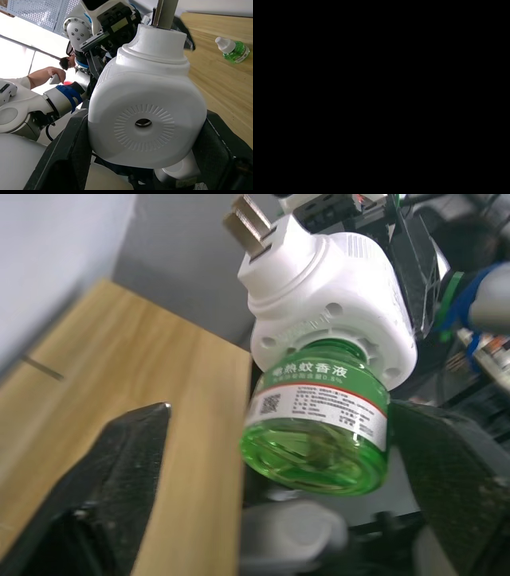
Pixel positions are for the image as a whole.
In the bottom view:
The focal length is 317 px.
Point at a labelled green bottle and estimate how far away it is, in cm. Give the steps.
Pixel: (320, 427)
Opposite edges: (249, 415), (385, 419)
Size in the image = √((385 − 249)² + (419 − 415)²) = 136 px
Actual size ≈ 3.9 cm
Distance = focal length × actual size ÷ size in the image = 317 × 3.9 ÷ 136 = 9.1 cm
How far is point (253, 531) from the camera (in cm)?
43.0
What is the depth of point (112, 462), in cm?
6.3
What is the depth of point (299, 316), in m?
0.10
